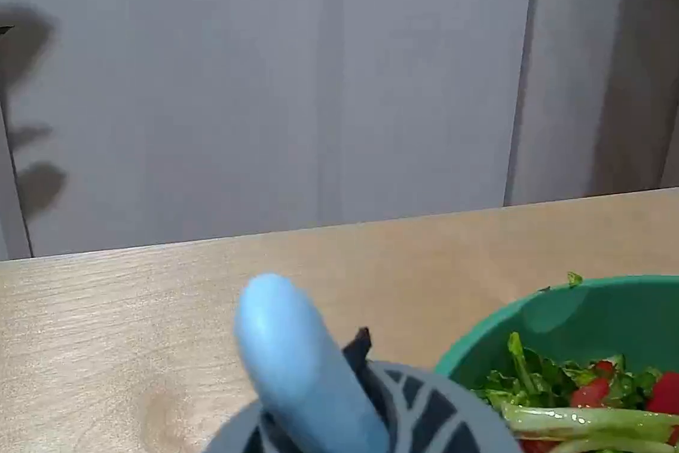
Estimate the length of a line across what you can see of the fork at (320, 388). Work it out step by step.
True span ≈ 1.6 cm
Opposite edges: (272, 418), (354, 369)
Span in the image = √((354 - 272)² + (418 - 369)²) = 96 px
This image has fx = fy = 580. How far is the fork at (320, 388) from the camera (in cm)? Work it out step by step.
Depth = focal length × true span / span in the image = 580 × 1.6 / 96 = 9.7 cm
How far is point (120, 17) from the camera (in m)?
1.346
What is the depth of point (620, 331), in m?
0.242
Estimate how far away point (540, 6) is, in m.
1.700
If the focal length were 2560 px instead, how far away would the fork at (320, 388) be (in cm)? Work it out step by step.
Depth = focal length × true span / span in the image = 2560 × 1.6 / 96 = 42.7 cm
